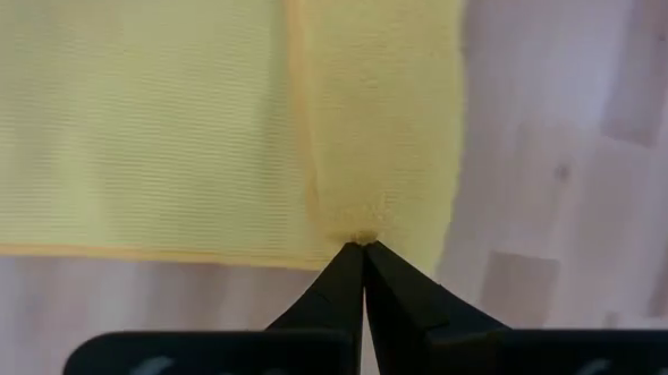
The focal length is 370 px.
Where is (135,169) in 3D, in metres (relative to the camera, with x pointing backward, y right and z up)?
(-0.146, -0.080, 0.007)

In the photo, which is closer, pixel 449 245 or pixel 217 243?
pixel 217 243

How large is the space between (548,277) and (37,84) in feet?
0.845

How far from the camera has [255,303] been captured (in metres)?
0.169

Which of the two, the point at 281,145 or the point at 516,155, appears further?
the point at 516,155

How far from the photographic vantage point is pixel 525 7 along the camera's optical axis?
183mm

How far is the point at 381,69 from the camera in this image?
164 mm

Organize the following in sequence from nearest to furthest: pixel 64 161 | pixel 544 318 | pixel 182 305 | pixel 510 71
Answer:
1. pixel 64 161
2. pixel 182 305
3. pixel 510 71
4. pixel 544 318

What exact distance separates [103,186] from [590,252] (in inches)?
9.87

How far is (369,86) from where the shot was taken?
0.537 feet

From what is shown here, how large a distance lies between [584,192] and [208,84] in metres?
0.203

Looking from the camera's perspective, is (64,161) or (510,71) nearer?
(64,161)

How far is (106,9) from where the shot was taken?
0.451 feet

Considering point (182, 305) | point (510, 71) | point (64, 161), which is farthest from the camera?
point (510, 71)

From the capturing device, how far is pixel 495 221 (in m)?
0.193

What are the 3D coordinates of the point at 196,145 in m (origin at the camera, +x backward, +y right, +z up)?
(-0.150, -0.057, 0.017)

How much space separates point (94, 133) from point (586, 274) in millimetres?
260

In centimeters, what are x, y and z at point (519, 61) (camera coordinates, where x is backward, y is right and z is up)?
(-18.6, 9.3, 6.3)

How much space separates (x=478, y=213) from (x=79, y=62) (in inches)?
7.45

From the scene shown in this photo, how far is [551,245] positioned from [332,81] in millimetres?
151

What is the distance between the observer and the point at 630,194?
21.2 centimetres

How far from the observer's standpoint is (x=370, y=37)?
6.35 inches

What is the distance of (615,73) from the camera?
0.200m
